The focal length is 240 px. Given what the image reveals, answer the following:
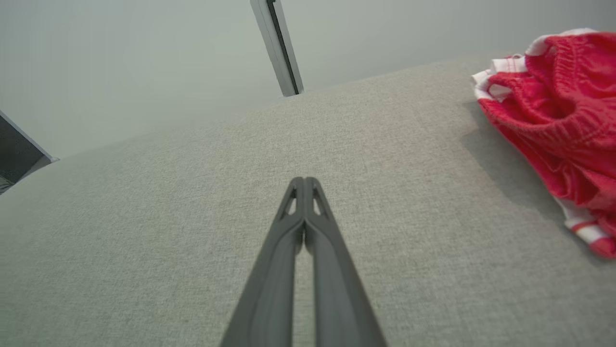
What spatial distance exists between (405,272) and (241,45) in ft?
2.07

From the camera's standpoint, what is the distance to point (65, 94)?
0.68 meters

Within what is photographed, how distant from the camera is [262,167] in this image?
0.788 feet

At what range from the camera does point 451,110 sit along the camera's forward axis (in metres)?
0.24

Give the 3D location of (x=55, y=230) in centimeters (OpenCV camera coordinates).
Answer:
(-29.3, 7.0, 26.2)

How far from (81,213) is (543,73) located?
478mm

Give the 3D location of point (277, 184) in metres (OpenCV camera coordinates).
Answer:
(-0.026, 0.013, 0.216)

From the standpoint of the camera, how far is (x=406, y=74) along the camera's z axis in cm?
34.1

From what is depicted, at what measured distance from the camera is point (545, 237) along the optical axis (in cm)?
13.1

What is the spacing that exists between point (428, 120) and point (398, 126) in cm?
2.9

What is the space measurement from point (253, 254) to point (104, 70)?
781mm

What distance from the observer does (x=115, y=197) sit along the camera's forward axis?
27.6 cm

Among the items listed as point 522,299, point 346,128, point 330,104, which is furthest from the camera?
point 330,104

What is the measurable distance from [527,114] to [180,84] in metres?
0.74

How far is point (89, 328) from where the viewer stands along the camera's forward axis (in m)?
0.16

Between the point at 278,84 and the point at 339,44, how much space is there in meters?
0.19

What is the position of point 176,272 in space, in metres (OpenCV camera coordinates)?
(-0.097, 0.077, 0.175)

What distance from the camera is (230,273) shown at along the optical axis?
0.16 metres

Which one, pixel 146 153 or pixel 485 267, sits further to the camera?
pixel 146 153

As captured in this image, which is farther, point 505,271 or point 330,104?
point 330,104

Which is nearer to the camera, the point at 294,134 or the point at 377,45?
the point at 294,134

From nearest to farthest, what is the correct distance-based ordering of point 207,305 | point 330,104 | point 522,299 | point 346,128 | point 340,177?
1. point 522,299
2. point 207,305
3. point 340,177
4. point 346,128
5. point 330,104

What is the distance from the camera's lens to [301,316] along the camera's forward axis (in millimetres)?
135
